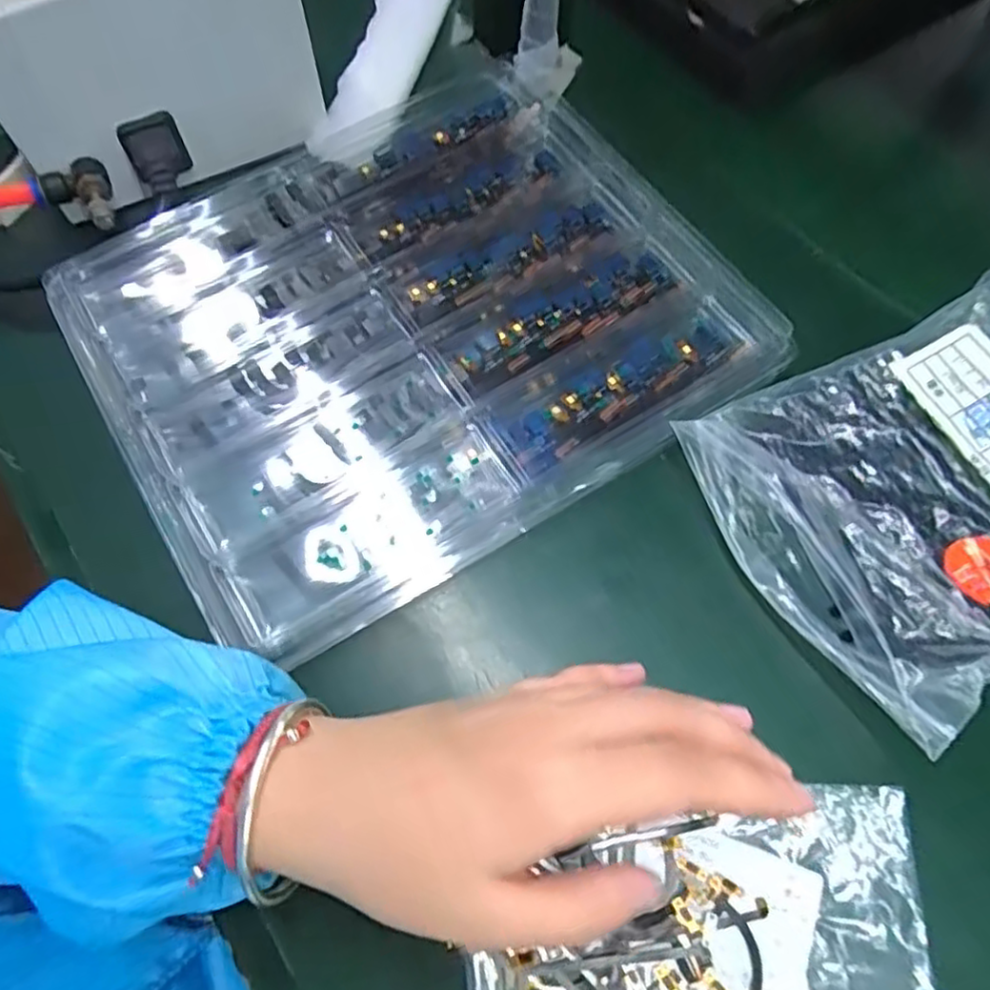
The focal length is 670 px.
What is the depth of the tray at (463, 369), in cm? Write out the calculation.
Opposite edges: (143, 503), (698, 230)
Physical size ~ 28.7 cm
Apparent size = sqrt((698 - 143)**2 + (503 - 230)**2) = 619 px
Distance from the camera = focal length * physical size / apparent size = 670 * 28.7 / 619 = 31.1 cm
